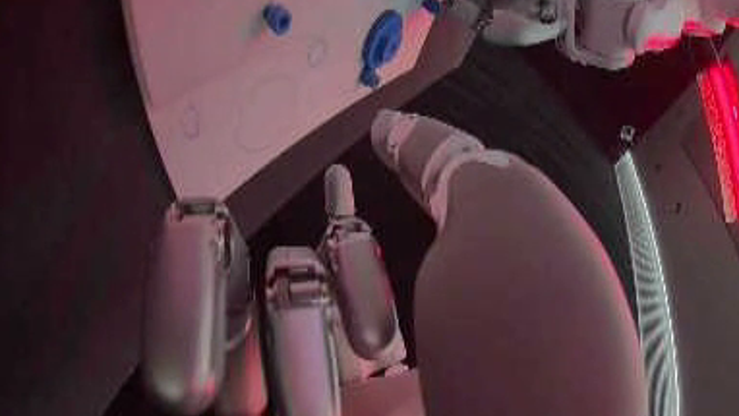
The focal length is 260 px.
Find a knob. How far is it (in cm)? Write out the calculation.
Position in the image: (380, 43)
Endpoints: (363, 81), (398, 12)
Span in the image = sqrt((398 - 363)^2 + (81 - 12)^2) = 77 px
Actual span ≈ 7.6 cm
Depth = focal length * actual span / span in the image = 260 * 7.6 / 77 = 25.7 cm
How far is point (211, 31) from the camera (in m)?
0.098
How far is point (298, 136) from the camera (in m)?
0.257
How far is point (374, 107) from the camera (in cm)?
41.2
